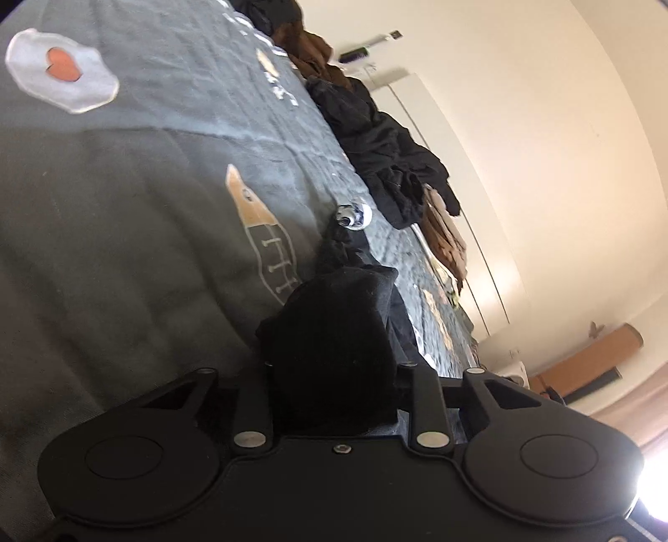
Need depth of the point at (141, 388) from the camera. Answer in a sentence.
The distance from the camera to the point at (141, 388) comes out to 82 mm.
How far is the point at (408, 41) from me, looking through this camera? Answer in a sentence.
From the viewpoint of this photo, the point at (408, 41) is 1606 mm away.
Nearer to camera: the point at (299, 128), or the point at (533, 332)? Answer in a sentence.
In the depth comparison of the point at (299, 128) and the point at (533, 332), the closer one is the point at (299, 128).
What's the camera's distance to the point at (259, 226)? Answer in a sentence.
The point at (259, 226) is at a depth of 198 mm.
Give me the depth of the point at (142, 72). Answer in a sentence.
Looking through the camera, the point at (142, 72) is about 134 mm away.
